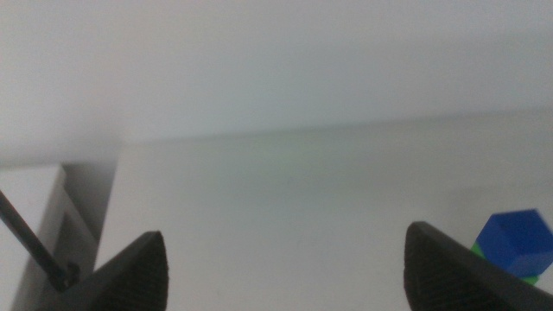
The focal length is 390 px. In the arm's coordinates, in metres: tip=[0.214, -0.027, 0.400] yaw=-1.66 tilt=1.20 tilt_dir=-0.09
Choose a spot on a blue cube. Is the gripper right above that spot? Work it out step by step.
Blue cube: at (515, 238)
Spot straight below the gripper: below the image
Offset right in the image ~ 0.229 m
Offset up in the image ~ 0.157 m
Image right, in the arm's axes = (cos(yaw), sin(yaw)) = (cos(-1.66), sin(-1.66)) = (-0.089, -0.996)
Image up, in the arm's axes = (-sin(yaw), cos(yaw)) = (0.996, -0.089)
Move = offset right * image right + offset up * image up = 0.229 * (-0.089, -0.996) + 0.157 * (0.996, -0.089) = (0.136, -0.242) m
New position = tip + move = (0.214, -0.027) + (0.136, -0.242) = (0.350, -0.269) m
Length of the move = sqrt(0.136**2 + (-0.242)**2) = 0.278 m
Lined up (within 0.02 m)? 0.278 >= 0.02, so no
